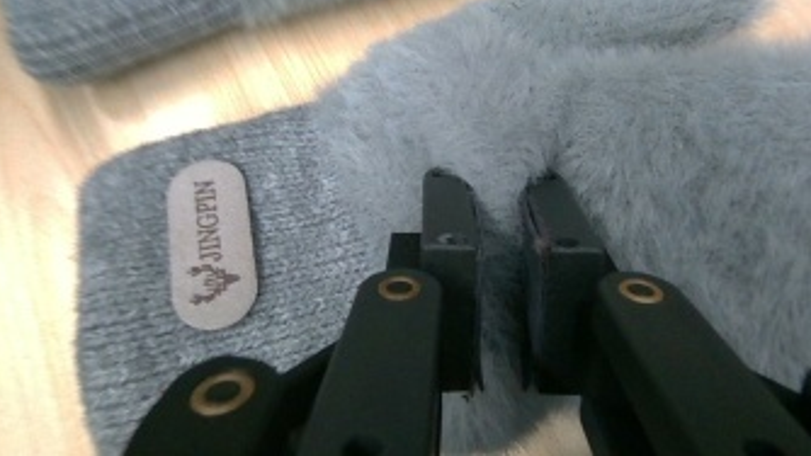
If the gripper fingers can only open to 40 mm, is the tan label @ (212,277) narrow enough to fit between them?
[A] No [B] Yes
[B]
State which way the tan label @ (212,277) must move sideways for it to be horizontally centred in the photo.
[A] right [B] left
[A]
